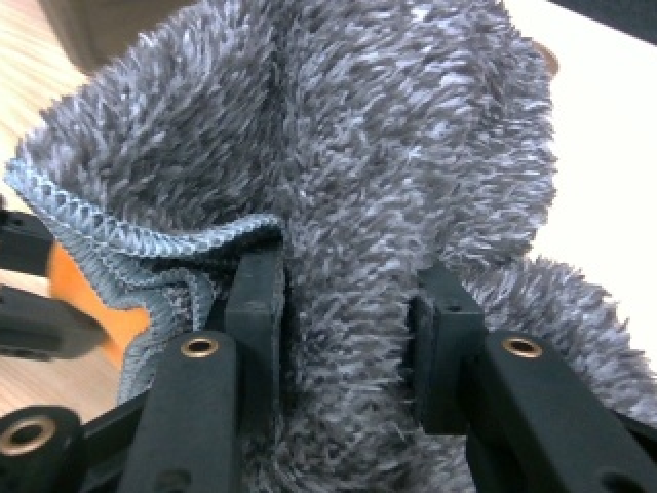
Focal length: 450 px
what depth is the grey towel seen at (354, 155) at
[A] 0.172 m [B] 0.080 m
[B] 0.080 m
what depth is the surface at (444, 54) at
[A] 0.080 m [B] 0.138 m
[A] 0.080 m
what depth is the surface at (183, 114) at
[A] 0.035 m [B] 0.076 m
[B] 0.076 m
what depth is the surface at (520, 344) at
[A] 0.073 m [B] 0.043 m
[A] 0.073 m
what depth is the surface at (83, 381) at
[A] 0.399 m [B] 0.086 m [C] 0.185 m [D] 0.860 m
[C] 0.185 m
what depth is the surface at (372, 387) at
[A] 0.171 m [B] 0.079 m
[B] 0.079 m
